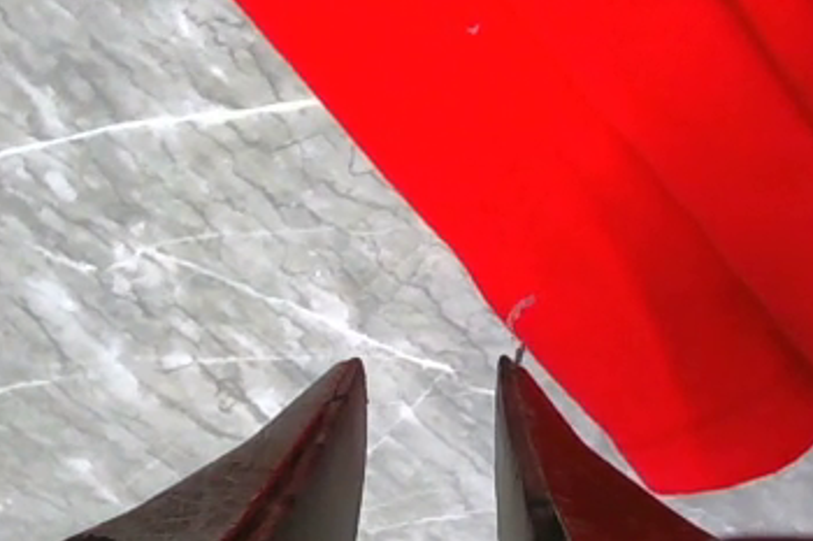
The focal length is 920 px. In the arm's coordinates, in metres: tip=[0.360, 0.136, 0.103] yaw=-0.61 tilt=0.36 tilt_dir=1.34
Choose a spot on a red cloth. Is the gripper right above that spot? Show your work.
Red cloth: pixel (758, 38)
Going straight down, the gripper lands at: (488, 172)
Offset right in the image: about 0.058 m
Offset up in the image: about 0.034 m
Image right, in the arm's axes = (cos(yaw), sin(yaw)) = (cos(-0.61), sin(-0.61)) = (0.820, -0.573)
Image up, in the arm's axes = (-sin(yaw), cos(yaw)) = (0.573, 0.820)
Move = offset right * image right + offset up * image up = 0.058 * (0.820, -0.573) + 0.034 * (0.573, 0.820) = (0.067, -0.005) m
Goal = tip + move = (0.360, 0.136) + (0.067, -0.005) = (0.427, 0.131) m
Length of the move = sqrt(0.067^2 + (-0.005)^2) = 0.067 m
Lined up (within 0.02 m)? 0.067 >= 0.02, so no
